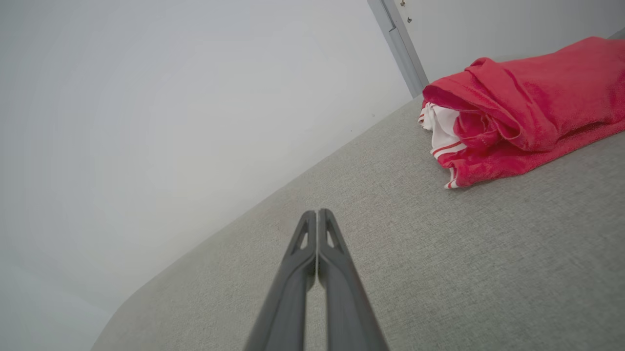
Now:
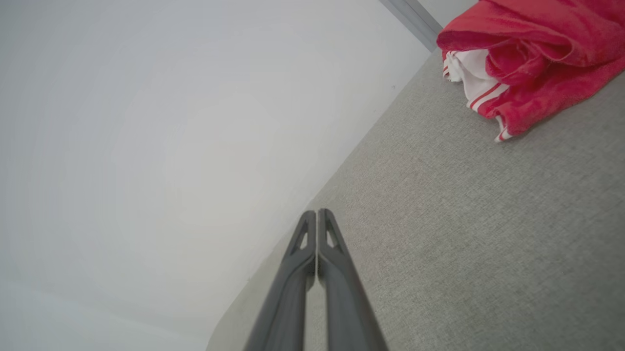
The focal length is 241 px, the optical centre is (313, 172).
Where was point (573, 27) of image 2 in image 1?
[526, 117]
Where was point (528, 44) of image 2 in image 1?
[490, 118]
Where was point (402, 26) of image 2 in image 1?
[395, 64]
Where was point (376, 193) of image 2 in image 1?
[335, 204]
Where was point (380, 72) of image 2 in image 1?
[365, 98]
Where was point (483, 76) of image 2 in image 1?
[449, 132]
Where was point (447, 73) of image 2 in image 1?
[422, 120]
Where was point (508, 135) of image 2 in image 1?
[455, 185]
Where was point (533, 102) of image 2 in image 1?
[480, 165]
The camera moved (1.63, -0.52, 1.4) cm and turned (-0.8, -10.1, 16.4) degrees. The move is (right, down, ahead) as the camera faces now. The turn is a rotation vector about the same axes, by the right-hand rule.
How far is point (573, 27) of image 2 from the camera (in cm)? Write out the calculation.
Same point in image 1: (526, 117)
Lens distortion: too large to triangulate
Depth ≈ 15.1 cm
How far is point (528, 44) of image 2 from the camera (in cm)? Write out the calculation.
Same point in image 1: (490, 118)
Lens distortion: too large to triangulate
Depth ≈ 16.6 cm
